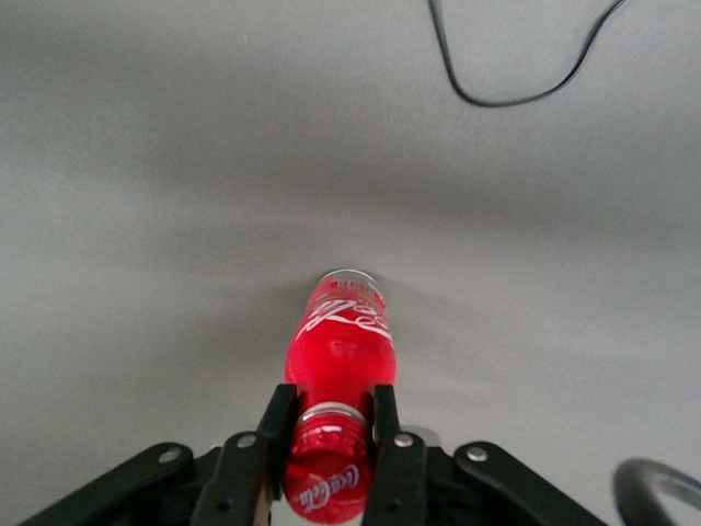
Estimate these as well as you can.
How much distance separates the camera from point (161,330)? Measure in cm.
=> 31.4 centimeters
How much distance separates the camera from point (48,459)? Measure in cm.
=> 33.0 centimeters
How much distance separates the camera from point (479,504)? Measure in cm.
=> 9.3 centimeters
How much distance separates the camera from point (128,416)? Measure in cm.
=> 32.5 centimeters
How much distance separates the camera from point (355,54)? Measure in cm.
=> 28.4 centimeters
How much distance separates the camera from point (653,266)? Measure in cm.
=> 30.9 centimeters
